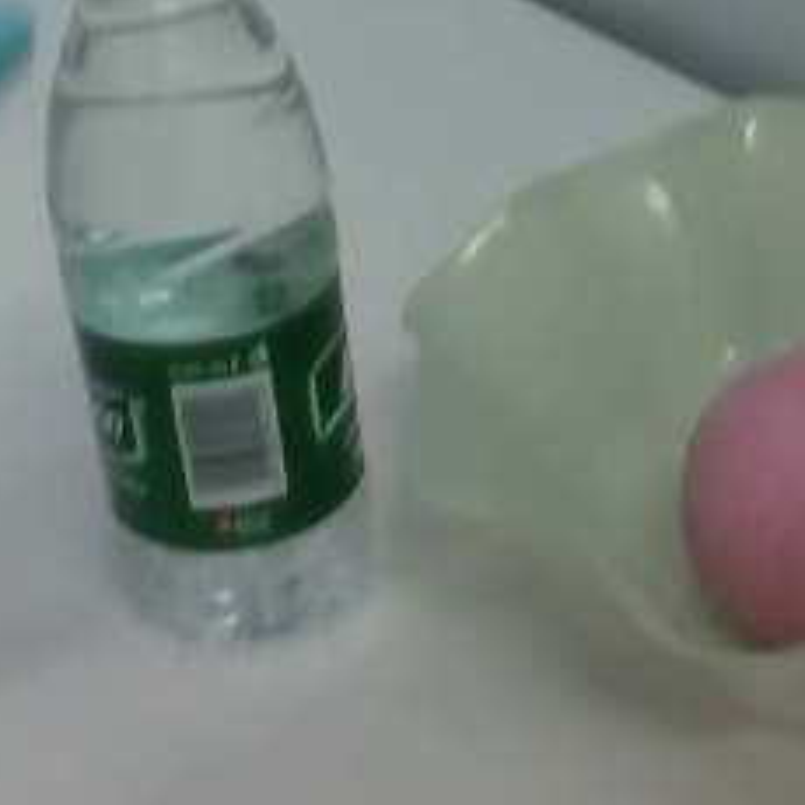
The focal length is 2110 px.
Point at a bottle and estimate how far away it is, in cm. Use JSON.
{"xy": [194, 225], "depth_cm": 43.2}
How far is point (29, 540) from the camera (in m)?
0.524
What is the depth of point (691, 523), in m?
0.446
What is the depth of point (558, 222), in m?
0.529
